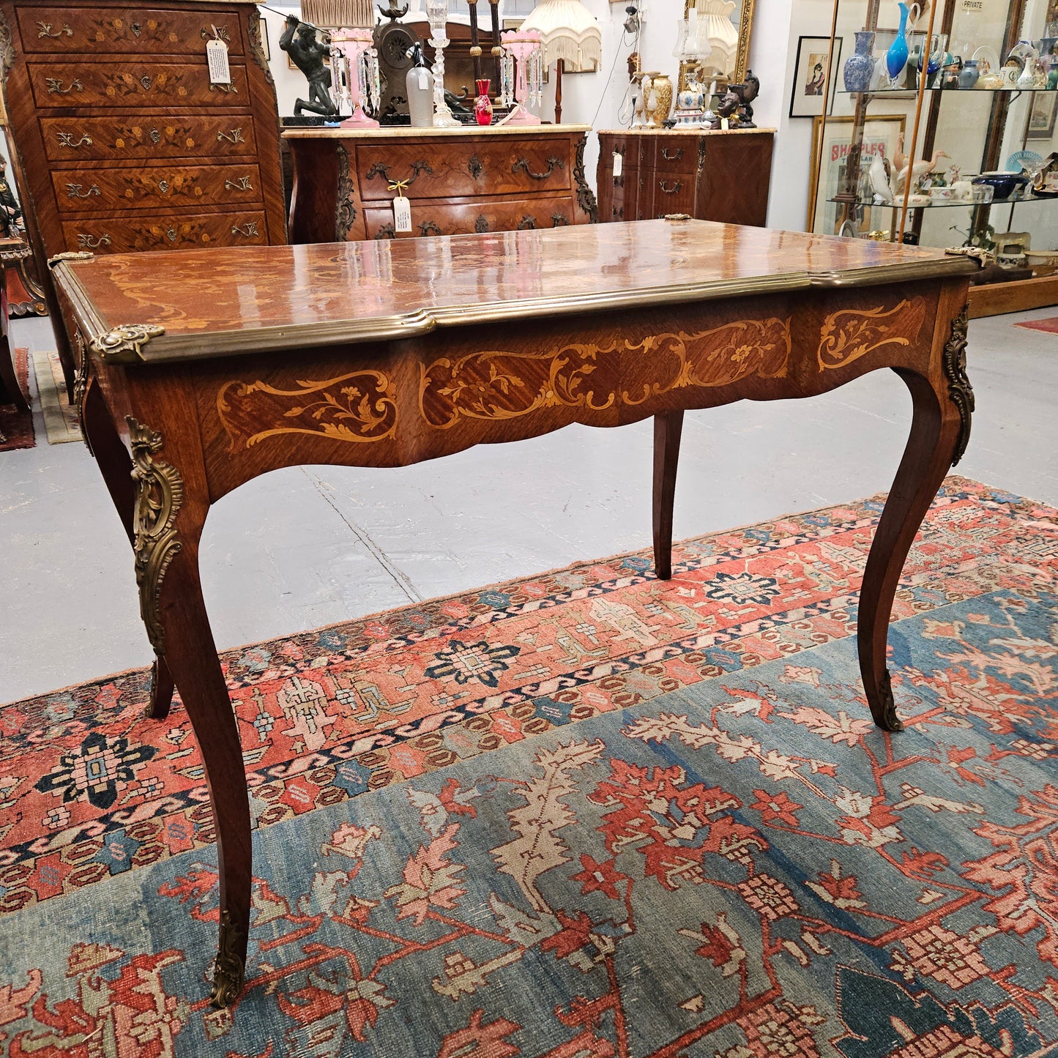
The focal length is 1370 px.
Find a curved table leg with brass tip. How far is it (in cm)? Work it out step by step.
Pixel: (910, 506)
Edge pixels: (875, 722), (964, 309)
Apparent size = sqrt((964 - 875)**2 + (722 - 309)**2) = 422 px
Real size ~ 63.1 cm
Distance = focal length * real size / apparent size = 1370 * 63.1 / 422 = 204.9 cm
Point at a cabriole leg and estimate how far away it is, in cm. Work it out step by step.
Pixel: (196, 675)
Edge pixels: (149, 430), (234, 1001)
Apparent size = sqrt((234 - 149)**2 + (1001 - 430)**2) = 577 px
Real size ~ 67.1 cm
Distance = focal length * real size / apparent size = 1370 * 67.1 / 577 = 159.3 cm
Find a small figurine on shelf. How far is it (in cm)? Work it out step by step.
Pixel: (309, 66)
Edge pixels: (293, 15), (325, 116)
Apparent size = sqrt((325 - 293)**2 + (116 - 15)**2) = 106 px
Real size ~ 33.0 cm
Distance = focal length * real size / apparent size = 1370 * 33.0 / 106 = 426.5 cm
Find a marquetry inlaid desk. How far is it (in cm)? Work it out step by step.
Pixel: (466, 385)
Edge pixels: (99, 461), (962, 309)
Apparent size = sqrt((962 - 99)**2 + (461 - 309)**2) = 876 px
Real size ~ 110.5 cm
Distance = focal length * real size / apparent size = 1370 * 110.5 / 876 = 172.8 cm
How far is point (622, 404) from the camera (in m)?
1.791
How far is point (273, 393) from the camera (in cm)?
157.3
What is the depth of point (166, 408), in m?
1.518
